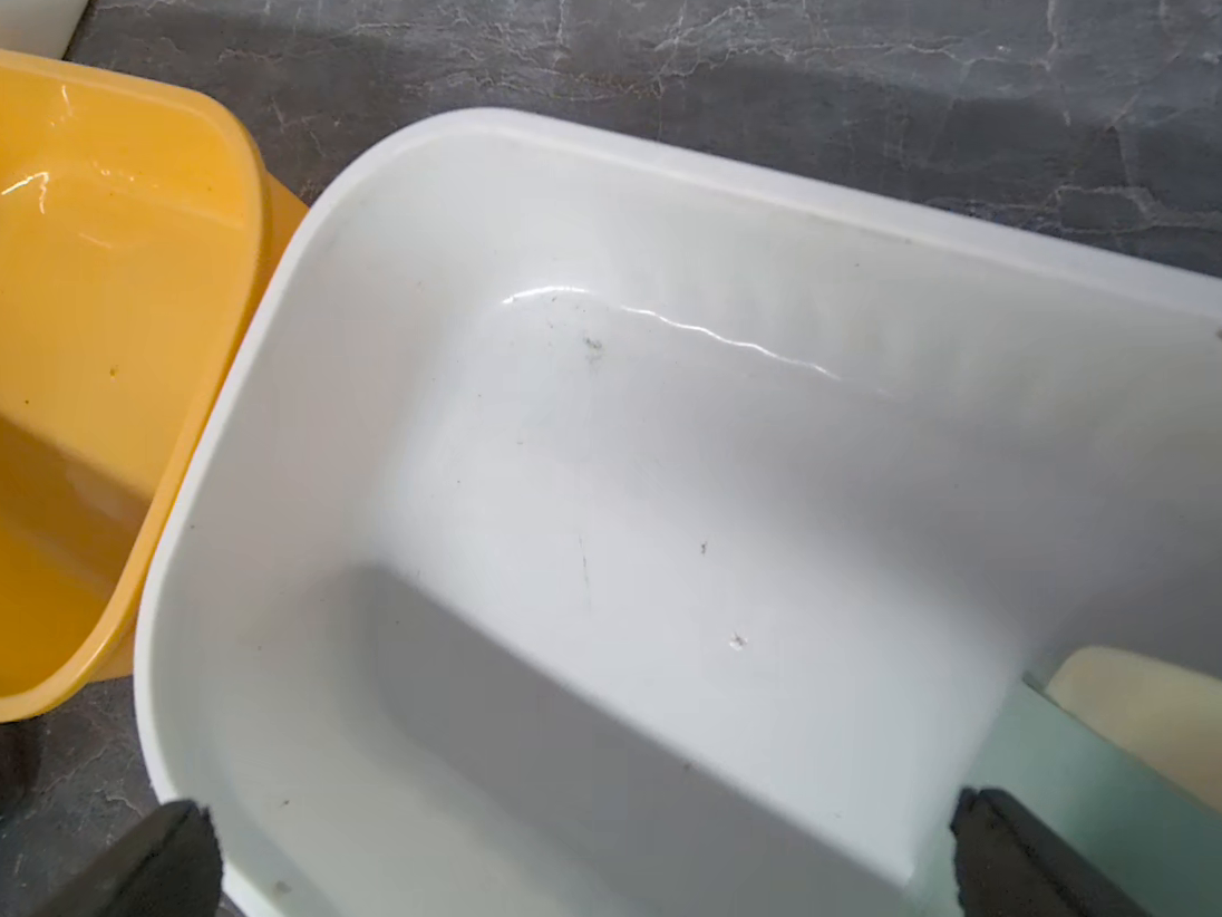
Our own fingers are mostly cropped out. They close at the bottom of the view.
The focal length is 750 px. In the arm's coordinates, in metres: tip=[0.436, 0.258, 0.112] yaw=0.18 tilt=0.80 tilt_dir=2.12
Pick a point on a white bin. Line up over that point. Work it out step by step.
White bin: at (685, 461)
Where the gripper would land: (718, 762)
Gap right in the image: about -0.007 m
Gap up in the image: about 0.070 m
Image right, in the arm's axes = (cos(yaw), sin(yaw)) = (cos(0.18), sin(0.18)) = (0.984, 0.179)
Image up, in the arm's axes = (-sin(yaw), cos(yaw)) = (-0.179, 0.984)
Move = gap right * image right + gap up * image up = -0.007 * (0.984, 0.179) + 0.070 * (-0.179, 0.984) = (-0.019, 0.068) m
Goal = tip + move = (0.436, 0.258) + (-0.019, 0.068) = (0.417, 0.326) m
Distance to move = sqrt((-0.019)^2 + 0.068^2) = 0.071 m
Already lined up (within 0.02 m)? 0.071 >= 0.02, so no
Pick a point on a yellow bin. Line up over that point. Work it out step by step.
Yellow bin: at (30, 228)
Where the gripper would land: (718, 762)
Gap right in the image: about -0.295 m
Gap up in the image: about 0.189 m
Image right, in the arm's axes = (cos(yaw), sin(yaw)) = (cos(0.18), sin(0.18)) = (0.984, 0.179)
Image up, in the arm's axes = (-sin(yaw), cos(yaw)) = (-0.179, 0.984)
Move = gap right * image right + gap up * image up = -0.295 * (0.984, 0.179) + 0.189 * (-0.179, 0.984) = (-0.324, 0.133) m
Goal = tip + move = (0.436, 0.258) + (-0.324, 0.133) = (0.112, 0.391) m
Distance to move = sqrt((-0.324)^2 + 0.133^2) = 0.350 m
Already lined up (within 0.02 m)? 0.350 >= 0.02, so no
